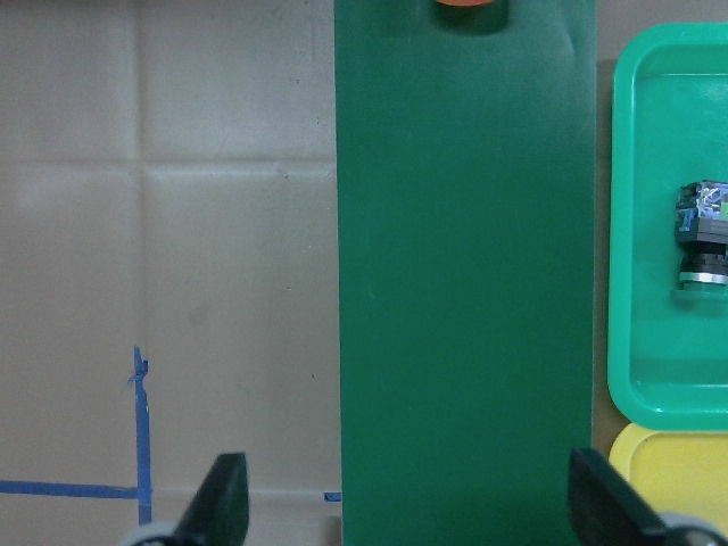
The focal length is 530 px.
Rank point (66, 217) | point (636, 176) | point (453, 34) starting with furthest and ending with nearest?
point (66, 217) → point (636, 176) → point (453, 34)

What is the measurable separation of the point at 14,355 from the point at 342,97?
32.2 cm

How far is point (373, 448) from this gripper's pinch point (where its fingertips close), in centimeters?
16.4

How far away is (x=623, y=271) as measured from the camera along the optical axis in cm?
34.5

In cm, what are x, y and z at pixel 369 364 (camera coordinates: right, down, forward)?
(-0.1, 5.7, 31.3)

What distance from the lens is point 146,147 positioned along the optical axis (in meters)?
0.39

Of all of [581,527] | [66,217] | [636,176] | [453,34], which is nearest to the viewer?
[581,527]

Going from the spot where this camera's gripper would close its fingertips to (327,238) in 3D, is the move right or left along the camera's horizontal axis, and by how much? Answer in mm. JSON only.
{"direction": "left", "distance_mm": 43}

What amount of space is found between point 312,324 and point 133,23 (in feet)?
0.84

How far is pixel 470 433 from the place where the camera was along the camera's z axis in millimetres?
313

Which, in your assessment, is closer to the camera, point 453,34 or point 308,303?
point 453,34

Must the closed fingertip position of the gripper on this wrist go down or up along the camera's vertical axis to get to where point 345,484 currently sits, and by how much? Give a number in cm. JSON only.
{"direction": "down", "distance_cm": 7.0}

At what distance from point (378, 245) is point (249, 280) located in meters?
0.12

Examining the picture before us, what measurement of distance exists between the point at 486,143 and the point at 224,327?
22.8cm

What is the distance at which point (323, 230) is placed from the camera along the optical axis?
0.38m

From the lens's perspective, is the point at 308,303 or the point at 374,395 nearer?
the point at 374,395

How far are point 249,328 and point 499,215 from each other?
0.20 metres

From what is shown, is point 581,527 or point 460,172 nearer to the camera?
point 581,527

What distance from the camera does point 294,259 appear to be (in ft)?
1.27

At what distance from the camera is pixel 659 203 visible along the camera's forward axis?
0.37 metres

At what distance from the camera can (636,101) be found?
0.36m

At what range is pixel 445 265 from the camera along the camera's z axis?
30.8 cm

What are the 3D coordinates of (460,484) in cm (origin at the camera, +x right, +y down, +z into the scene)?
(5.4, 12.9, 31.5)

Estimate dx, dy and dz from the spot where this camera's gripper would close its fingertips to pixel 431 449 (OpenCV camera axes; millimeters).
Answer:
(26, 48, 155)

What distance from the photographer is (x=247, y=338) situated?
39.1 centimetres

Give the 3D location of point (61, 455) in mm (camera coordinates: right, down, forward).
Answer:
(-239, 144, 404)

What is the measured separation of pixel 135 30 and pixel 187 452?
31.6cm
